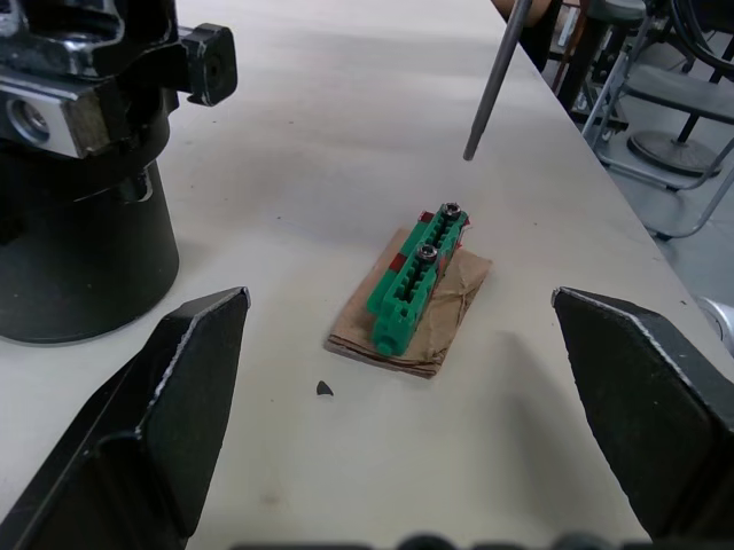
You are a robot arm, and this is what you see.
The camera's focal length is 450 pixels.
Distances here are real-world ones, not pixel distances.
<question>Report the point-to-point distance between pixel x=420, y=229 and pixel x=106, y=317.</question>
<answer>approximately 8.2cm</answer>
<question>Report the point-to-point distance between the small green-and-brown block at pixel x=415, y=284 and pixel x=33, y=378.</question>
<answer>approximately 8.6cm</answer>
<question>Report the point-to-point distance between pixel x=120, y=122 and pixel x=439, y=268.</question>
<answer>approximately 7.5cm</answer>
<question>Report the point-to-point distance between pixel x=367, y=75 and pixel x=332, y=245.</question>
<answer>approximately 14.6cm</answer>
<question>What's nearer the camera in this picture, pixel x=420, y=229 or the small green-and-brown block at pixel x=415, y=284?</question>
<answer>the small green-and-brown block at pixel x=415, y=284</answer>
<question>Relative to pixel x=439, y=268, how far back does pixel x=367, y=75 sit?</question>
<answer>approximately 13.1cm</answer>
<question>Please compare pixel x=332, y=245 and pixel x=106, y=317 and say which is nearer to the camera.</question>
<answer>pixel x=106, y=317</answer>
